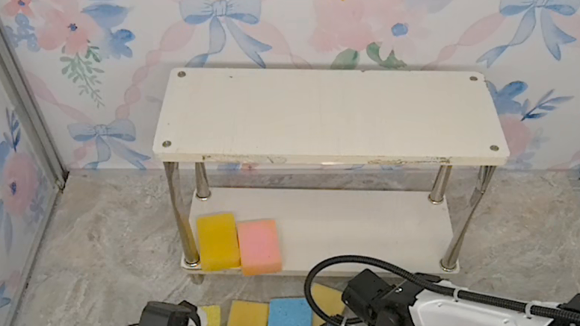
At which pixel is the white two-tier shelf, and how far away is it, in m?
(386, 157), 0.774 m
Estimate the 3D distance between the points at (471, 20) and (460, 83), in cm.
19.8
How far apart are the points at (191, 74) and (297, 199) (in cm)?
33.3
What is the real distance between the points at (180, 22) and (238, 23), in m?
0.10
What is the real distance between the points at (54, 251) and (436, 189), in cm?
75.6
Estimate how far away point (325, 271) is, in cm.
77.2
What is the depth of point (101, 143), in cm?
121.1
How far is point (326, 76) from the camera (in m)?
0.89
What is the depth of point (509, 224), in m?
1.15
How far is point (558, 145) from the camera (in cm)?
121.5
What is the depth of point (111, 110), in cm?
114.4
